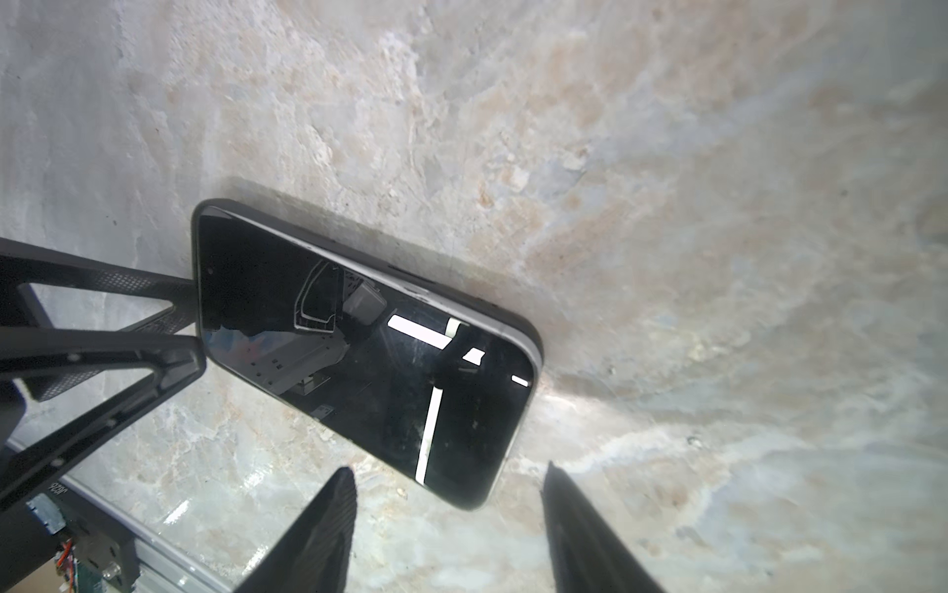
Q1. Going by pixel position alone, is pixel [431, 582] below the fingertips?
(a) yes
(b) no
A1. a

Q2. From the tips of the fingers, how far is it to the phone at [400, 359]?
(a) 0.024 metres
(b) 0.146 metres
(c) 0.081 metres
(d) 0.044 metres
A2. d

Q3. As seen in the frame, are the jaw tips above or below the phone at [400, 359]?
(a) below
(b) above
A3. a

